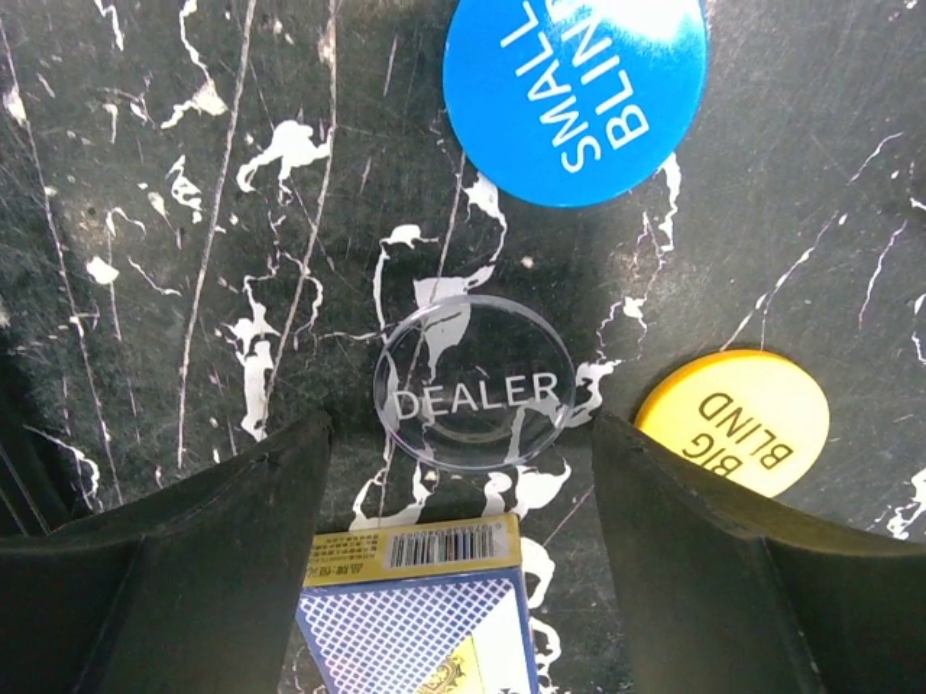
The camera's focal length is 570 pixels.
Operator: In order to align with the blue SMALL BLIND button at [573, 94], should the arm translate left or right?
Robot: right
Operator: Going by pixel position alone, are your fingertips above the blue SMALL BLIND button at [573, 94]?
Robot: no
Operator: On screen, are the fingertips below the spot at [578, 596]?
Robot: no
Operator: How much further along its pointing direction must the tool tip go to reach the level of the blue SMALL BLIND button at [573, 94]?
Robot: 2.6 centimetres
